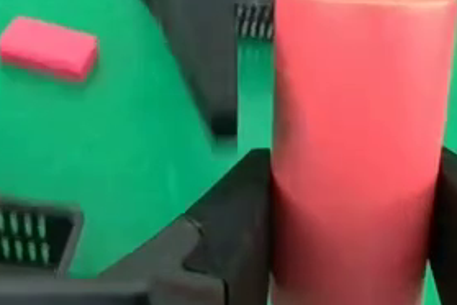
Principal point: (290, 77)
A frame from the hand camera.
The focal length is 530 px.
position of the salmon-orange cylinder wrt camera, x right, y down, z forward, units m?
(0.010, -0.007, 0.076)

